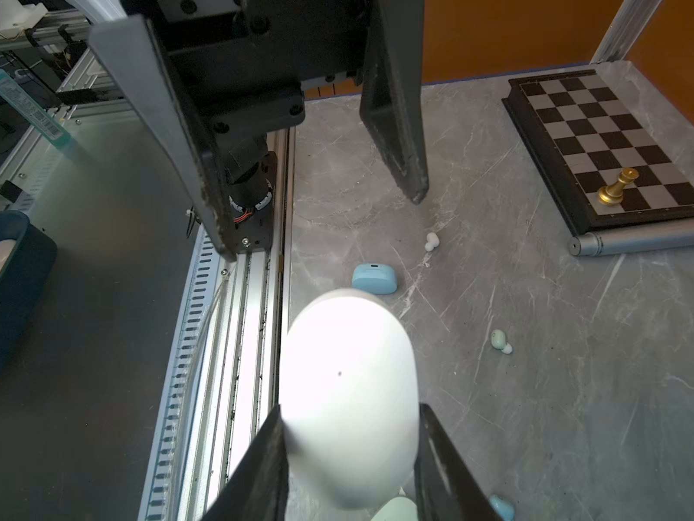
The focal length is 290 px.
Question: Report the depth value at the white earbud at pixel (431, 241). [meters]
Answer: 0.416 meters

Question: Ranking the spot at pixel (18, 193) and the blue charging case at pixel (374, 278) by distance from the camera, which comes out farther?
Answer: The spot at pixel (18, 193)

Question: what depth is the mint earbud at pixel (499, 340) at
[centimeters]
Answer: 34.2 centimeters

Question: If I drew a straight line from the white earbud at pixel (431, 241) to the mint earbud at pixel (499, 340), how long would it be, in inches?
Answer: 5.8 inches

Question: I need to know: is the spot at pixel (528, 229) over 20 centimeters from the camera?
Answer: Yes

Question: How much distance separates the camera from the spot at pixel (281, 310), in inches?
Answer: 16.2 inches

